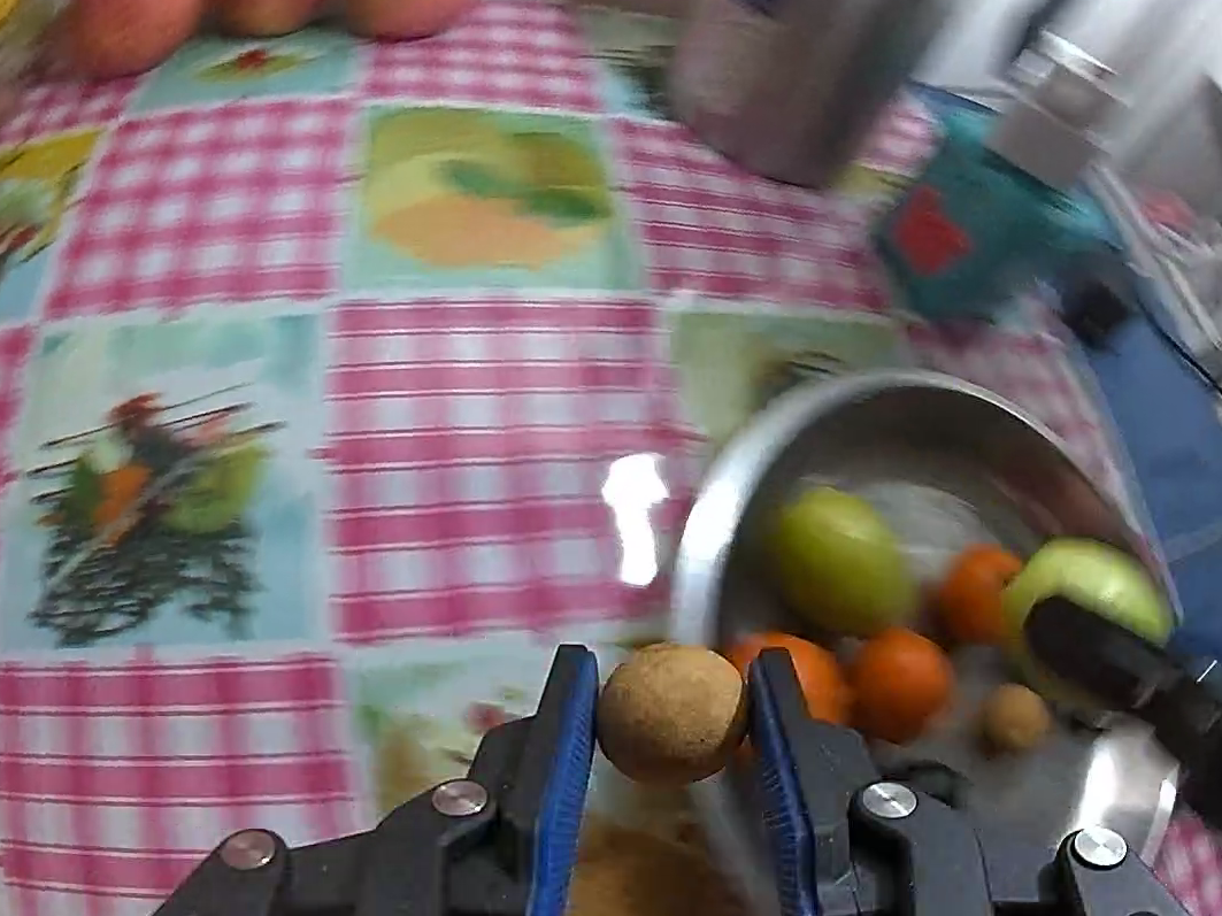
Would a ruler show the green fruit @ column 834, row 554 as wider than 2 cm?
yep
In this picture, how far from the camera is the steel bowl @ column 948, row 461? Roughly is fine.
28 cm
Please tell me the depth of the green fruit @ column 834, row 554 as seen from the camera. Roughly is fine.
21 cm
